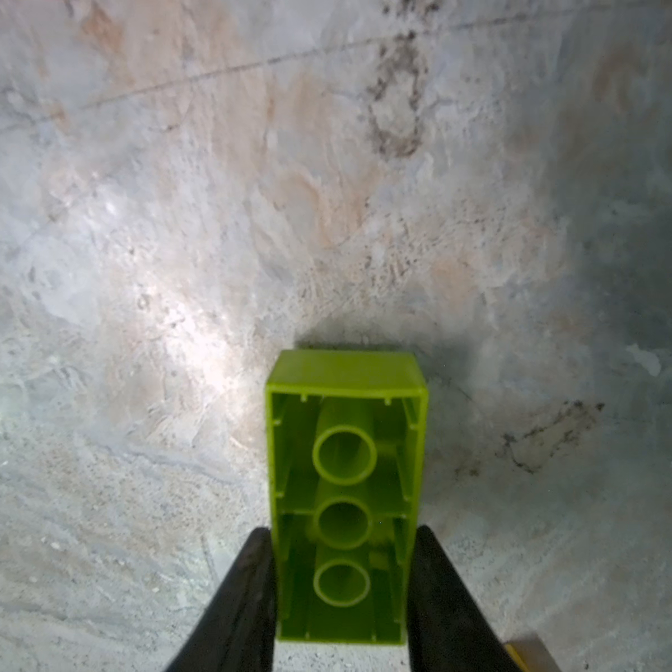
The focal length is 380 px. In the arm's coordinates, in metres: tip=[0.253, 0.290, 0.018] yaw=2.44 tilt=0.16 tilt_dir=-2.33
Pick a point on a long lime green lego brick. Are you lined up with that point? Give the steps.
Long lime green lego brick: pixel (345, 466)
Going straight down, the gripper lands at: (337, 547)
Error right in the picture ≈ 0.001 m
Error up in the picture ≈ 0.027 m
Picture right, in the arm's axes = (cos(yaw), sin(yaw)) = (cos(2.44), sin(2.44)) = (-0.764, 0.645)
Picture up, in the arm's axes = (-sin(yaw), cos(yaw)) = (-0.645, -0.764)
Move = error right · picture right + error up · picture up = 0.001 · (-0.764, 0.645) + 0.027 · (-0.645, -0.764) = (-0.018, -0.020) m
New position = tip + move = (0.253, 0.290) + (-0.018, -0.020) = (0.235, 0.270) m
Length of the move = √((-0.018)² + (-0.020)²) = 0.027 m
Lined up (within 0.02 m)? 0.027 ≥ 0.02, so no
